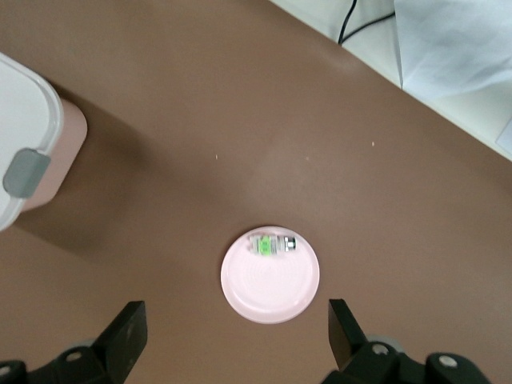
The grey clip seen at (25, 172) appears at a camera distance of 39.6 centimeters.
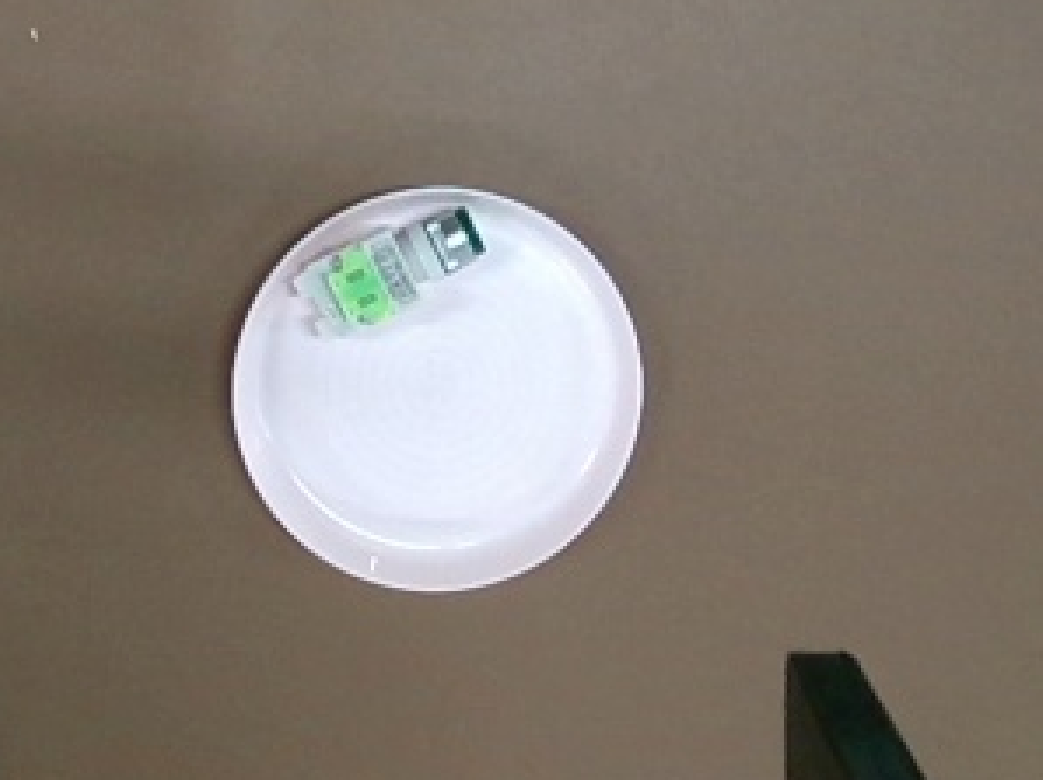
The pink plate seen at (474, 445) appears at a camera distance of 62.7 centimeters.
